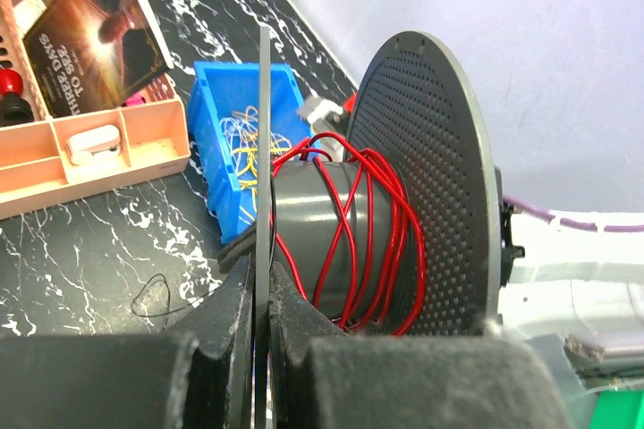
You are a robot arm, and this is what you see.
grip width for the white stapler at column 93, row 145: 4.1 cm
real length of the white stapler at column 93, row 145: 6.3 cm
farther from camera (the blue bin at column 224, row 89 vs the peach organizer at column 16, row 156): the blue bin
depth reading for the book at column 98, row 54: 46.3 cm
